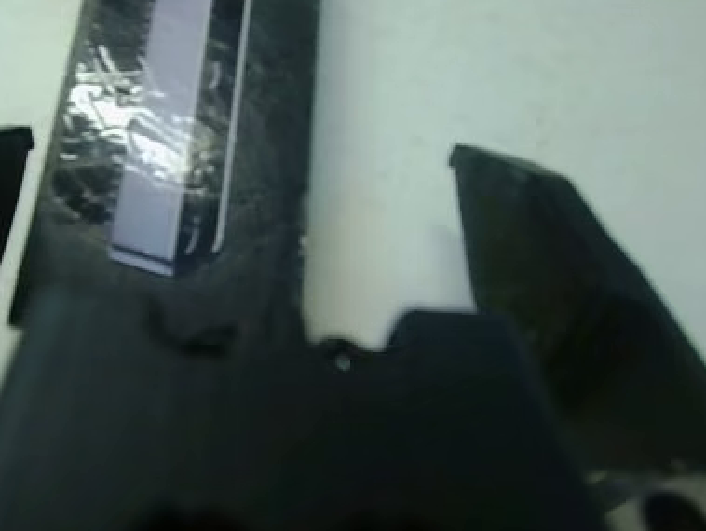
Operator: What's the camera's distance to the surface at 36,114 (cm)?
Robot: 12.7
Operator: Depth of the surface at 358,47 from the viewer (cm)?
Robot: 15.2
Operator: Which is further into the scene, the surface at 634,192 or the surface at 66,38?
Robot: surface at 634,192
Operator: Does the surface at 384,140 appear deeper in the image than the surface at 665,2?
Robot: no
Operator: In this image, is the surface at 433,36 over 8 cm away from the camera?
Robot: yes
Operator: Q: distance between the surface at 36,114 and the surface at 358,47 (cm)?
Robot: 9.0
